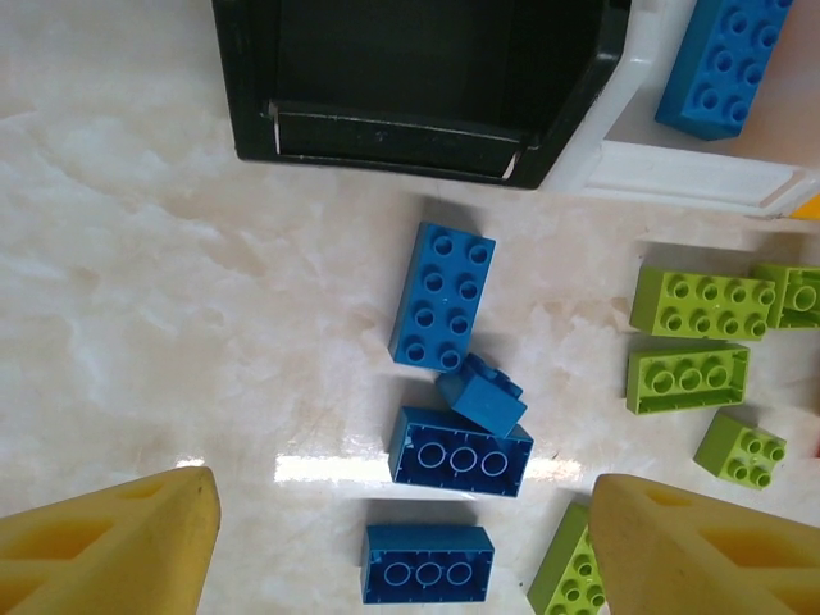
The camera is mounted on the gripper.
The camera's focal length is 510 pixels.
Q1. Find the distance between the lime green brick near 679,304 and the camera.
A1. roughly 9.6 in

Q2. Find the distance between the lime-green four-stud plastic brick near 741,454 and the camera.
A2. roughly 10.6 in

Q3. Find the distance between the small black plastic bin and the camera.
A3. roughly 8.8 in

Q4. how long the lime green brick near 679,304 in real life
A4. roughly 2.6 in

